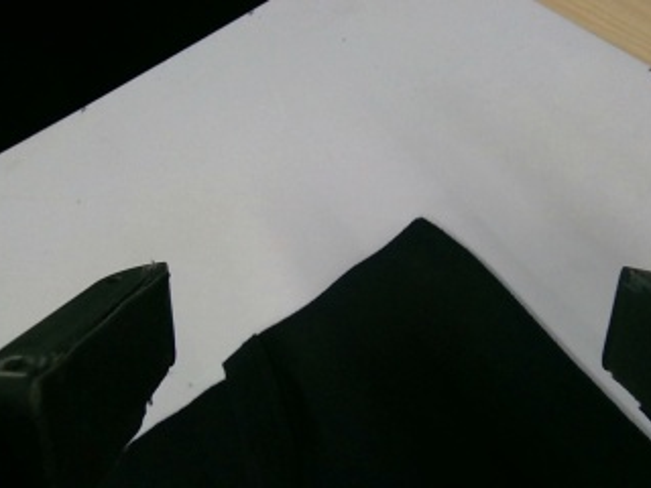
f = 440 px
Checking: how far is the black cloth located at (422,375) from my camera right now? 0.157 m
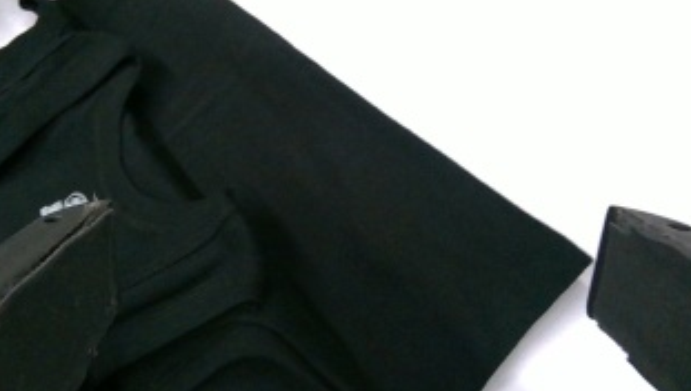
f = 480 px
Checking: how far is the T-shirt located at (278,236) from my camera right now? 0.212 m
